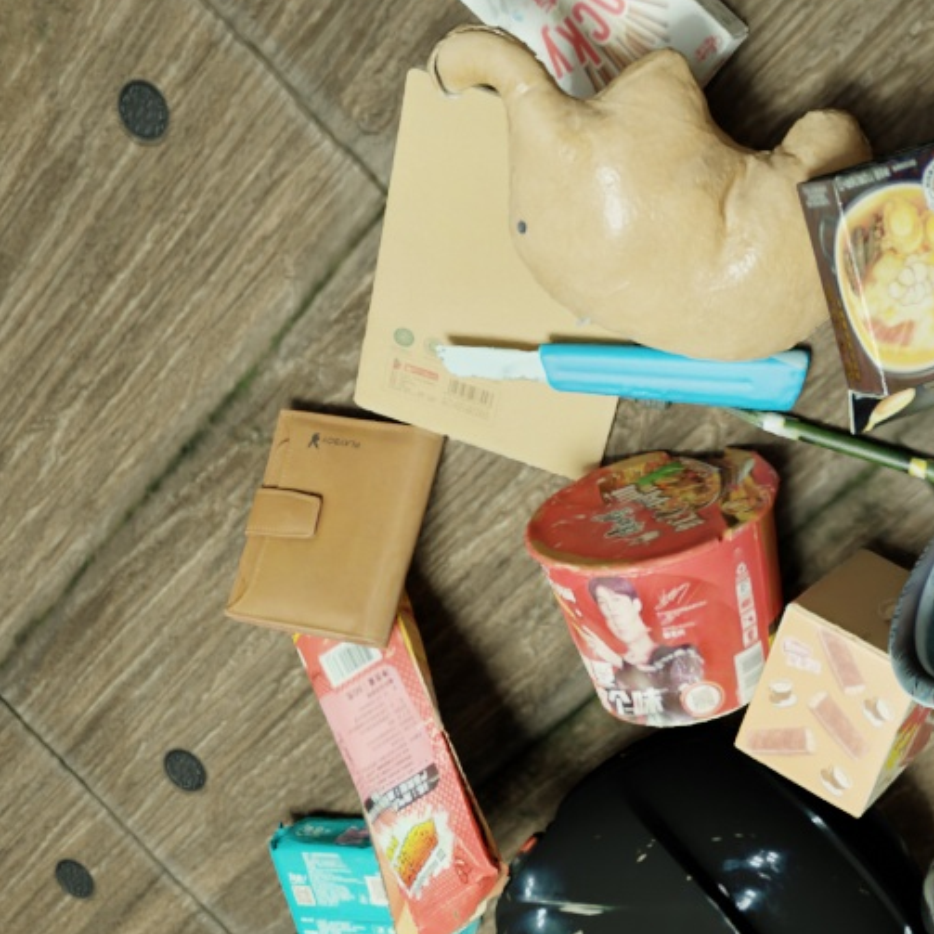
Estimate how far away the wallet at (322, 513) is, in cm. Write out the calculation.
Edge pixels: (361, 418), (306, 635)
Physical size across the view ≈ 13.0 cm
Size in the image = √((361 - 306)² + (635 - 418)²) = 224 px
Focal length ≈ 1700 px
Distance = focal length × physical size / size in the image = 1700 × 13.0 / 224 = 98.7 cm
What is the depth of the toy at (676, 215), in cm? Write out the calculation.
Edge pixels: (433, 47), (867, 159)
Physical size across the view ≈ 21.5 cm
Size in the image = √((867 - 433)² + (159 - 47)²) = 448 px
Distance = focal length × physical size / size in the image = 1700 × 21.5 / 448 = 81.6 cm
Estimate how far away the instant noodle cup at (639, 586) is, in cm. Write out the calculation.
Edge pixels: (655, 450), (653, 727)
Physical size across the view ≈ 14.9 cm
Size in the image = √((655 - 653)² + (727 - 450)²) = 277 px
Distance = focal length × physical size / size in the image = 1700 × 14.9 / 277 = 91.4 cm
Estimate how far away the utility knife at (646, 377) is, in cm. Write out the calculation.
Edge pixels: (445, 368), (806, 379)
Physical size across the view ≈ 19.3 cm
Size in the image = √((806 - 445)² + (379 - 368)²) = 361 px
Distance = focal length × physical size / size in the image = 1700 × 19.3 / 361 = 90.9 cm
